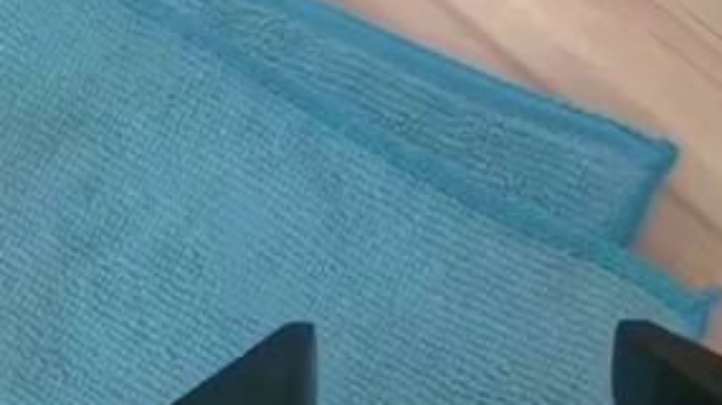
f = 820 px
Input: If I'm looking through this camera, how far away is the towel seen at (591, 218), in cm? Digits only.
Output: 16.0
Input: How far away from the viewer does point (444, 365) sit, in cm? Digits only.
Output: 16.2
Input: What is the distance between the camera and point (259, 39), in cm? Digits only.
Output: 16.5
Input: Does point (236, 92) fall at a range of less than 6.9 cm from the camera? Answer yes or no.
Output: No
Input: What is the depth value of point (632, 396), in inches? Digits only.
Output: 3.9
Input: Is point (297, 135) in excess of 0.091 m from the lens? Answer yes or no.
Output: Yes
